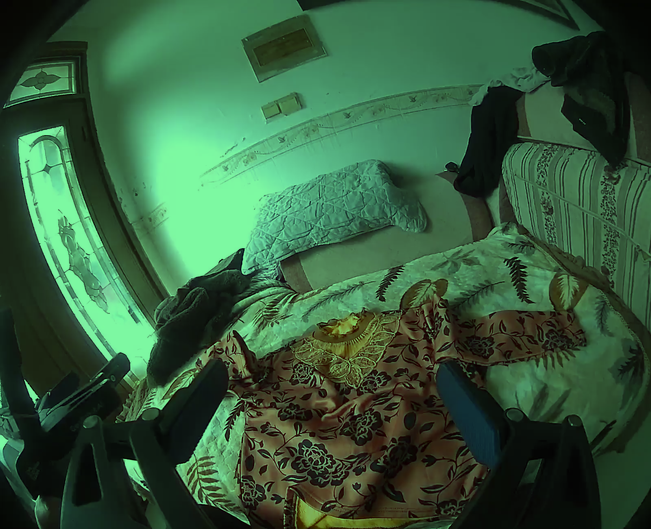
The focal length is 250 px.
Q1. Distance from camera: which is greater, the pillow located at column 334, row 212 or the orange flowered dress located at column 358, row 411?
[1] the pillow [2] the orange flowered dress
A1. [1] the pillow

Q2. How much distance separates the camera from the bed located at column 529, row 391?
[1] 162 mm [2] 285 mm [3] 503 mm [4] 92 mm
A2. [2] 285 mm

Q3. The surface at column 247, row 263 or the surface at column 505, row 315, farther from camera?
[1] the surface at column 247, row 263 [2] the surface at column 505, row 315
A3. [1] the surface at column 247, row 263

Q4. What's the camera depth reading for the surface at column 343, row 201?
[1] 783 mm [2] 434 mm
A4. [1] 783 mm

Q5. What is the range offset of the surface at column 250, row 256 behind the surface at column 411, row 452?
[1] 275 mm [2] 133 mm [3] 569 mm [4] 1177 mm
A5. [3] 569 mm

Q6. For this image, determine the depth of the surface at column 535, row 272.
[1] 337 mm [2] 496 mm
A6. [2] 496 mm

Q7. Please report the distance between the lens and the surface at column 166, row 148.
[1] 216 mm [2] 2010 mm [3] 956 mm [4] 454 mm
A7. [3] 956 mm

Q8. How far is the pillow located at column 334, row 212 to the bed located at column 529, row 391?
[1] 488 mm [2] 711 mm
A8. [2] 711 mm

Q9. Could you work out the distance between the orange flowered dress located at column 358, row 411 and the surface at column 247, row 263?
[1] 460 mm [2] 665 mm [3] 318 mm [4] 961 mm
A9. [2] 665 mm

